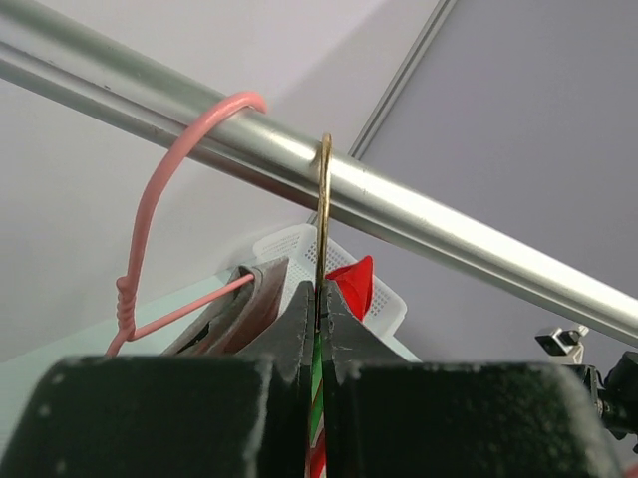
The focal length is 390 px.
> how much deeper in the frame is pixel column 100, row 303 than pixel column 108, row 32
Use inches. No need to be exact. Answer in JSON.
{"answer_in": 10}
> Which of the rail located at column 399, row 204 and pixel column 571, row 35 is the camera farther from? Answer in JSON.
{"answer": "pixel column 571, row 35"}
> Q: distance between pixel column 540, row 378 and pixel column 571, row 35 (inches)? No need to be exact. Answer in JSON.
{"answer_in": 37}
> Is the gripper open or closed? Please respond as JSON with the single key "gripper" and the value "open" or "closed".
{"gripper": "closed"}
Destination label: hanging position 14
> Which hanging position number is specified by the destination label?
14
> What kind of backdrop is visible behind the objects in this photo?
Plain, pale walls
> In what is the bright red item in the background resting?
A white plastic basket
> For this image, is pixel column 592, row 361 less than 80 in away from the camera? Answer in JSON.
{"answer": true}
